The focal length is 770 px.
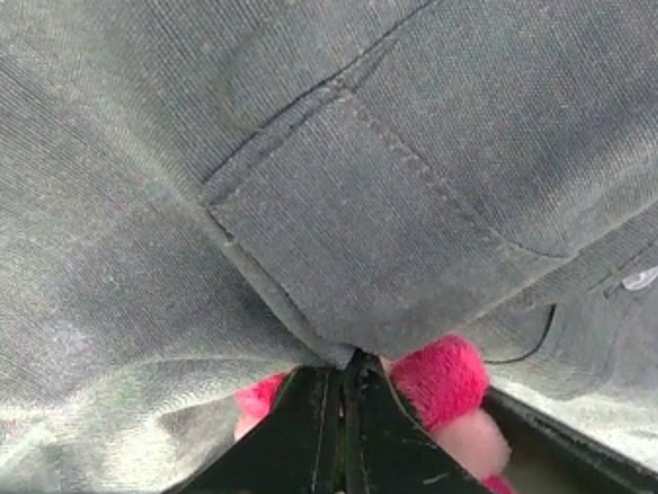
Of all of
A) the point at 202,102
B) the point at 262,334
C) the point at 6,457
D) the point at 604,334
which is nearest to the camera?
the point at 202,102

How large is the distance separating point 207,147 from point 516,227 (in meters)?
0.05

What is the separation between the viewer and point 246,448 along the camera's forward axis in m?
0.09

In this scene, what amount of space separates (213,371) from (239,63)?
0.06 m

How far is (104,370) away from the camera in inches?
5.26

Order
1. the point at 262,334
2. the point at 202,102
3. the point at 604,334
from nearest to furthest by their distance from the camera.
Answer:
the point at 202,102 < the point at 262,334 < the point at 604,334

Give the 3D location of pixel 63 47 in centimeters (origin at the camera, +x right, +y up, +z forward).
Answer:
(-3.4, 2.6, 9.9)

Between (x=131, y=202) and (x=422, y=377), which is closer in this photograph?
(x=131, y=202)

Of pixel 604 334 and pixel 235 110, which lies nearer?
pixel 235 110

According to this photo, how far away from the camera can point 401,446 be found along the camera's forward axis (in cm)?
9.3

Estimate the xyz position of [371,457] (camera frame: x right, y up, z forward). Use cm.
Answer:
(0.5, -2.5, 9.0)

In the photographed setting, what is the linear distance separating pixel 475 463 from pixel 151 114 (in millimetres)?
97

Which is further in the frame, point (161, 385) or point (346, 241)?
point (161, 385)

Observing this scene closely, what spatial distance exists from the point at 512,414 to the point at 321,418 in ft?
0.21

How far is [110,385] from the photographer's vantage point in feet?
0.46

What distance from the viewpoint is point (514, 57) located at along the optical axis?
0.11 meters

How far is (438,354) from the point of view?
14.3 centimetres

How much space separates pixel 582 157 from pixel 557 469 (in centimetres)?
6.6

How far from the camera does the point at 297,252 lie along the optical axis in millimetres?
117

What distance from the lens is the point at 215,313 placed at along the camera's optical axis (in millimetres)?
131

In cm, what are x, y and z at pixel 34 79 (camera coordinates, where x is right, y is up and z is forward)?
(-3.9, 2.2, 10.2)

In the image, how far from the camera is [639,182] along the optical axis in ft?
0.40

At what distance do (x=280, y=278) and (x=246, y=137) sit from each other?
23 millimetres
